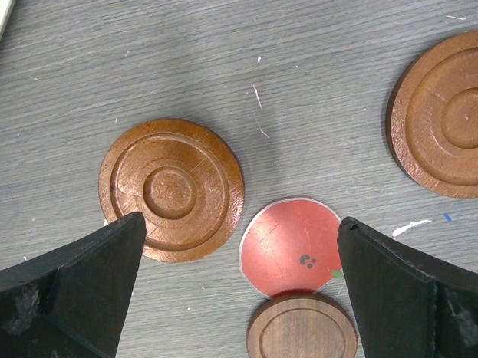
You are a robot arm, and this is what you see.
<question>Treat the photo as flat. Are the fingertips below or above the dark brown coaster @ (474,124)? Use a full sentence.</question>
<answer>The fingertips appear below the dark brown coaster @ (474,124) in the photo.</answer>
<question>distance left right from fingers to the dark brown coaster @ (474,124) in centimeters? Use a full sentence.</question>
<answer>In the left-right direction, the dark brown coaster @ (474,124) is displaced from the claw by 15.9 cm to the right.</answer>
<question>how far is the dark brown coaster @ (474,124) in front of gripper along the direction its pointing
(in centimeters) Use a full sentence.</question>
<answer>The approach depth from the fingertips to the dark brown coaster @ (474,124) is about 9.2 cm.</answer>
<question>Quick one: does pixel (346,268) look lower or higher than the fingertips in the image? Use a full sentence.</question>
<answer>In the image, pixel (346,268) appears lower than the fingertips.</answer>
